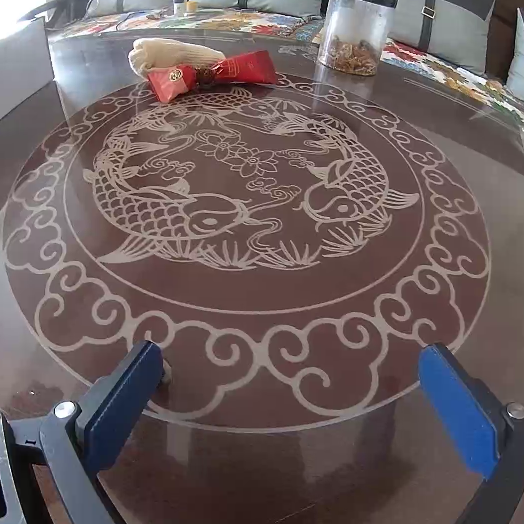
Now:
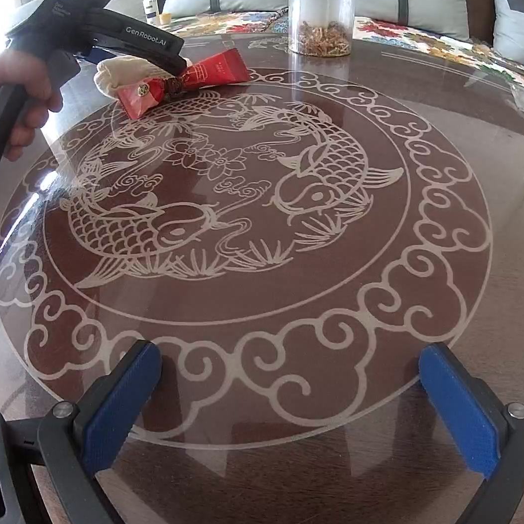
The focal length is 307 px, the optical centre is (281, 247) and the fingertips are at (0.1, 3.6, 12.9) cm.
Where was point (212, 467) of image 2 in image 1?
[234, 449]
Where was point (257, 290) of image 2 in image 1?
[285, 287]
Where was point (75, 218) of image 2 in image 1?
[101, 191]
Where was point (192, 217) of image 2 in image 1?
[224, 209]
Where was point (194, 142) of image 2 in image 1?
[226, 137]
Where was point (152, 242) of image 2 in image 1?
[183, 227]
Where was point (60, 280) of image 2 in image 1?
[81, 251]
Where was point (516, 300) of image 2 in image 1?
[506, 326]
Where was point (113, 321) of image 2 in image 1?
[139, 299]
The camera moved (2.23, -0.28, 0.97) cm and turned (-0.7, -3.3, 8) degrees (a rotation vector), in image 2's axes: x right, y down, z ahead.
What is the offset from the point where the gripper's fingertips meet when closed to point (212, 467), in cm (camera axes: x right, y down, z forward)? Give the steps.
Same point in image 1: (234, 449)
Lens distortion: too large to triangulate
Depth by eye ≈ 8.4 cm
Right of the camera ≈ -2.4 cm
Down from the camera ≈ 7.6 cm
From the fingertips = (right, down, depth) − fingertips = (-2.4, 7.6, 8.4) − (0.1, 3.6, 12.9) = (-2.5, 4.0, -4.5) cm
If I closed now, would that point be between the fingertips? no
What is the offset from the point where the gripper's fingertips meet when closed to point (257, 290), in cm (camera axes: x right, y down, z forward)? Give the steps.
Same point in image 1: (285, 287)
Lens distortion: small
Corrected for the turn = (285, 287) rotated by (0.7, 3.3, -8) degrees = (308, 281)
Disparity in x = 308 − 257 = 51 px
Pixels from centre = 308 − 281 = 27 px
Depth = (focal length × move right − pixels from centre × move ahead) / disparity = (307 × 2.23 − 27 × 0.97) / 51 = (684.61 − 26.19) / 51 = 658.42 / 51 = 12.9 cm
Right of the camera = (x − centre x) × depth / focal length = (257 − 281) × 12.9 / 307 = -1.0 cm
Down from the camera = (y − centre y) × depth / focal length = (290 − 247) × 12.9 / 307 = 1.8 cm
From the fingertips = (right, down, depth) − fingertips = (-1.0, 1.8, 12.9) − (0.1, 3.6, 12.9) = (-1.1, -1.8, 0.0) cm
If I closed now, would that point be between the fingertips? maybe
